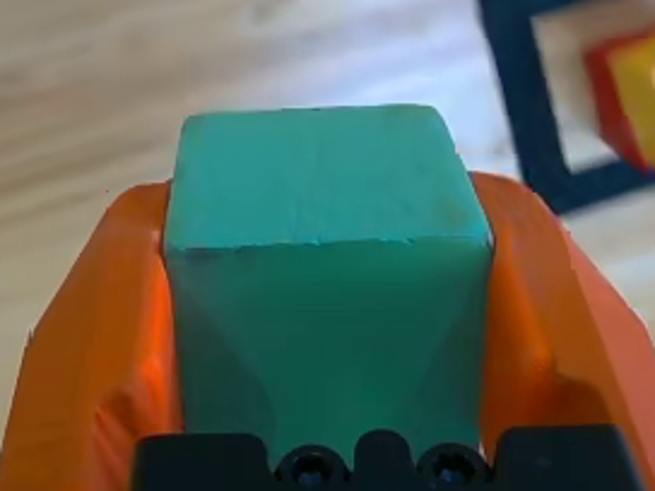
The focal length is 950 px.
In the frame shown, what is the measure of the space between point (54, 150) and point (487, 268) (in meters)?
0.280

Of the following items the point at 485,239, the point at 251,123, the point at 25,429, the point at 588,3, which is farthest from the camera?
the point at 588,3

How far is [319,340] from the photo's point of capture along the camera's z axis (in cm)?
12.3

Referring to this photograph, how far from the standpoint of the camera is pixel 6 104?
35.8 cm

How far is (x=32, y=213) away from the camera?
1.226 feet

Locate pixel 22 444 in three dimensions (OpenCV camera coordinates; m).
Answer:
(-0.030, 0.020, 0.094)

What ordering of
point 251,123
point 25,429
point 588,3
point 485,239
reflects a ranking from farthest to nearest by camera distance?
1. point 588,3
2. point 251,123
3. point 485,239
4. point 25,429

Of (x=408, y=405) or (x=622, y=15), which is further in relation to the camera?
(x=622, y=15)

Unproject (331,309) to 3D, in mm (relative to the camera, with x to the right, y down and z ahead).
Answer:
(0, 8, 121)

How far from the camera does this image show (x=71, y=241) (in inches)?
14.93

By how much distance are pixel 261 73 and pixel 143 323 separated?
269 millimetres

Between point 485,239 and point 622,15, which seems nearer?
point 485,239

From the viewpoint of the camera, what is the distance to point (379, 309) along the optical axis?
4.76 inches

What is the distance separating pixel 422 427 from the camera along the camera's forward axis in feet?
0.424

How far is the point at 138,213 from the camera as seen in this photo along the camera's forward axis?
0.125 metres

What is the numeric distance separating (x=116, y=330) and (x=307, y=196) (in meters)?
0.033

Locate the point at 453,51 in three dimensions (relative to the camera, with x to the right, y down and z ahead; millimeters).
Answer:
(49, -76, 369)

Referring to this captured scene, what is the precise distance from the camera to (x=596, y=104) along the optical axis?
0.381 m

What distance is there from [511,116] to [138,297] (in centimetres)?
29.2

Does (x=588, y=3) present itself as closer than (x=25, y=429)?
No

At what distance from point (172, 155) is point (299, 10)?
0.076 m

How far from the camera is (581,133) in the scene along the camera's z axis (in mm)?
385

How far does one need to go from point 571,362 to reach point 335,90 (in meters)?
0.279
